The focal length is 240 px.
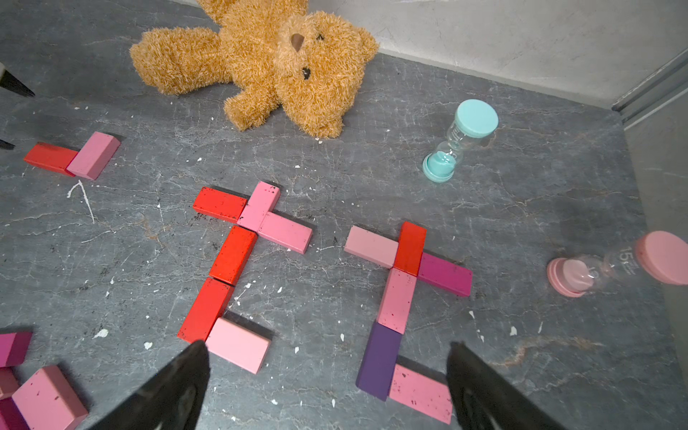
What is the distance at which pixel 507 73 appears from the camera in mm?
437

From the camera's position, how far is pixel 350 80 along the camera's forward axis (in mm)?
309

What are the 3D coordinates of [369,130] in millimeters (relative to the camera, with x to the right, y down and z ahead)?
(59, -122, 369)

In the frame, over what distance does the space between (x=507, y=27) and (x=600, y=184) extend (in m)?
0.264

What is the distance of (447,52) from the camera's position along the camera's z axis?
437 mm

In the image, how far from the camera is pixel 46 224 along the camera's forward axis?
0.972 ft

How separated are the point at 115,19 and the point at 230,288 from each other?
20.59 inches

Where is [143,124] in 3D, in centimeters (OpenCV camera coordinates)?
(-27.8, -12.6, 35.6)

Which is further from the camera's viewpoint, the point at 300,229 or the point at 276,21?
the point at 276,21

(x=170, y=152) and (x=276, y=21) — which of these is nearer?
(x=276, y=21)

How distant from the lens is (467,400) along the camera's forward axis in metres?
0.082

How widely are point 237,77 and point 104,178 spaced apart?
220 mm

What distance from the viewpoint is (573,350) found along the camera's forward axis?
0.269 meters

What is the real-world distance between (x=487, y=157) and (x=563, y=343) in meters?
0.235

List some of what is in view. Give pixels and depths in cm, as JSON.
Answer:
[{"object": "purple block", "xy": [379, 359], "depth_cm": 24.5}]

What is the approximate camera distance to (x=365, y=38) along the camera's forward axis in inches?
12.61

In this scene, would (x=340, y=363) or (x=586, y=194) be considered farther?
(x=586, y=194)

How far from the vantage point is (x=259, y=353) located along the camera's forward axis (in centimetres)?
24.2
